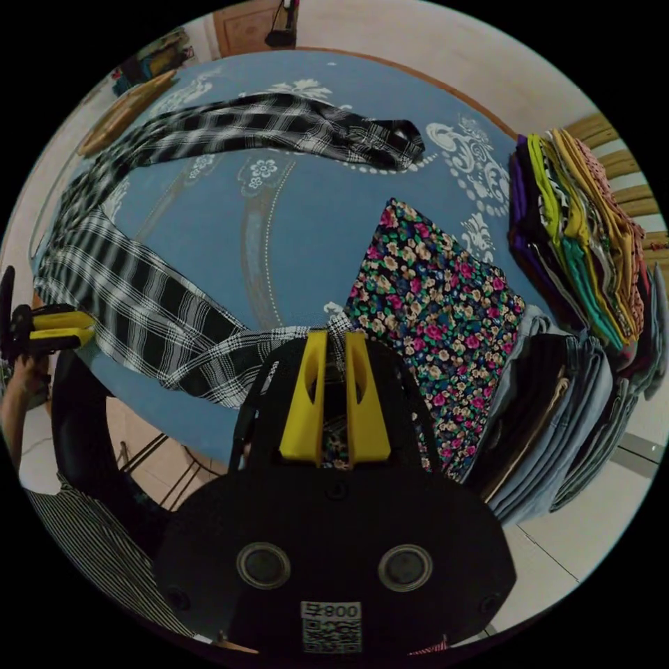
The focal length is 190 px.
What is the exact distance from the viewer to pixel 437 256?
21.6 cm

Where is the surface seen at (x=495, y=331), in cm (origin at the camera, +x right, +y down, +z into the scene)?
(24.4, -1.5, 23.9)

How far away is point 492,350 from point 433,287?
0.151 m

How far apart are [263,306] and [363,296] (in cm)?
14.1

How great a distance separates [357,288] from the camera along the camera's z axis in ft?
0.813

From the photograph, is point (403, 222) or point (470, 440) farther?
point (470, 440)

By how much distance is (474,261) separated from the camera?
232 millimetres

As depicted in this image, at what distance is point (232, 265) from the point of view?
0.255 m

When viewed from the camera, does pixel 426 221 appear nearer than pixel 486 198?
Yes

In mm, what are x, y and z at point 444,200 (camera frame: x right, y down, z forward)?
(208, -270, 282)

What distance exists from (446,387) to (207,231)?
0.457 metres

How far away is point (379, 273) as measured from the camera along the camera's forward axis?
0.237 meters

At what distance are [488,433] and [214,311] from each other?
1.757 ft

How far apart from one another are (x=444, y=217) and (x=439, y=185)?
0.081 m

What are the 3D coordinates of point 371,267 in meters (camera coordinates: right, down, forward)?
(0.044, -0.092, 0.233)

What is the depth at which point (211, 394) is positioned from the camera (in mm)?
254

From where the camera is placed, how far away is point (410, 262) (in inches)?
8.90

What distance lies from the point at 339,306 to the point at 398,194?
0.231 metres

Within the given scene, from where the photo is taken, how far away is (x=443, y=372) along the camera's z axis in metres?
0.266

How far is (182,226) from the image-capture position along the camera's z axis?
240mm
